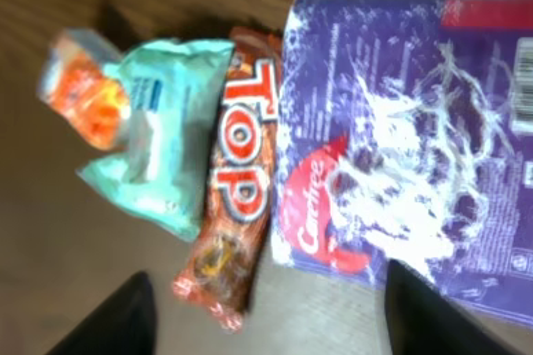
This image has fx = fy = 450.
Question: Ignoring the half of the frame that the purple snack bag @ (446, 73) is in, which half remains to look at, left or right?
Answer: Left

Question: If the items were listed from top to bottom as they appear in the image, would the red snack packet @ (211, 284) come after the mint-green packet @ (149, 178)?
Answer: Yes

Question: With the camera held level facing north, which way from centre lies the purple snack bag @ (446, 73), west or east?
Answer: East

